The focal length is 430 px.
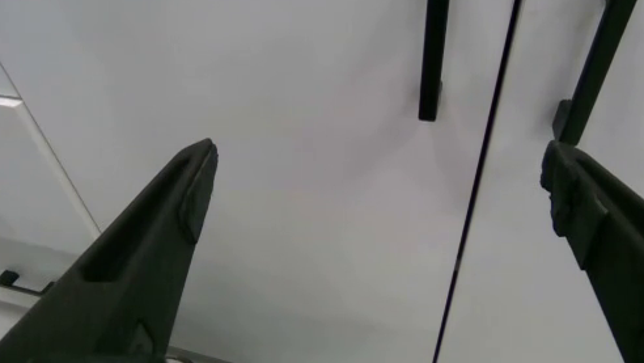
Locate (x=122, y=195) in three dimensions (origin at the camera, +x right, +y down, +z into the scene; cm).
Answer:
(-19.1, 1.3, 42.3)

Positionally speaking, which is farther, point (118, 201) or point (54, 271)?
point (54, 271)

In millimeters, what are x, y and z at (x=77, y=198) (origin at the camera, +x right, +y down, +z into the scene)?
(-250, 17, 454)

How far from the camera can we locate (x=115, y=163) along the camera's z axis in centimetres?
39.2

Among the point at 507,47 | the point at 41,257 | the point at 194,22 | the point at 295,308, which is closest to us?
the point at 507,47

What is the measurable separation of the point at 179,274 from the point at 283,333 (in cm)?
44.6

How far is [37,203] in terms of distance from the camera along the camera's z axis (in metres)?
0.493

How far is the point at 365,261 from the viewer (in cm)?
37.8

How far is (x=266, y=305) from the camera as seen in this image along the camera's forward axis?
48.5 cm

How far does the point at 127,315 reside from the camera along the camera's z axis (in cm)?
7.6

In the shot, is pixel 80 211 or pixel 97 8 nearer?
pixel 97 8

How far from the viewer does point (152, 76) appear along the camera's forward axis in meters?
0.307

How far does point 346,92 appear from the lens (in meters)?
0.266

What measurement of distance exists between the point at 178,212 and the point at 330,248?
0.945 feet

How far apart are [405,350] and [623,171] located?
0.998ft

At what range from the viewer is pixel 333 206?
0.342 metres

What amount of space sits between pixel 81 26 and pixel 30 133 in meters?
0.158

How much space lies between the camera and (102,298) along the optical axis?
0.245 feet

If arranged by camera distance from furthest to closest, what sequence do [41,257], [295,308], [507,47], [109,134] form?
[41,257]
[295,308]
[109,134]
[507,47]

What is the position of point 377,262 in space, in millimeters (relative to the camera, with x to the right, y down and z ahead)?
(49, 71, 374)

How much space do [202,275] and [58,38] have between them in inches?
10.76

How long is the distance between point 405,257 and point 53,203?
383 mm

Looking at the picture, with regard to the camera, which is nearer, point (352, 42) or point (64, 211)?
point (352, 42)
